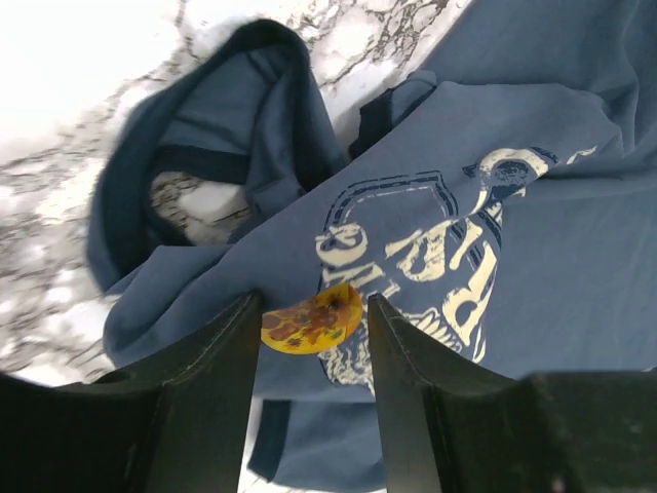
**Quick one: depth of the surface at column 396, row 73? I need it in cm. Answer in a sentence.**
In camera coordinates, the surface at column 396, row 73 has a depth of 20.1 cm.

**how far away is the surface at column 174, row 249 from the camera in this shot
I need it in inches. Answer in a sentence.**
In camera coordinates, the surface at column 174, row 249 has a depth of 5.5 in.

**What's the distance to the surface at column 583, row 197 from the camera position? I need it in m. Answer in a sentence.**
The surface at column 583, row 197 lies at roughly 0.243 m from the camera.

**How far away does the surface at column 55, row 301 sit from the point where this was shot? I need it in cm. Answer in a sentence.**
The z-distance from the camera to the surface at column 55, row 301 is 18.5 cm.

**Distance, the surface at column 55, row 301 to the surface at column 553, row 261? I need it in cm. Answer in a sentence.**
The distance separating the surface at column 55, row 301 and the surface at column 553, row 261 is roughly 29.7 cm.

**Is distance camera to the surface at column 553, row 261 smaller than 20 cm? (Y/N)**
N

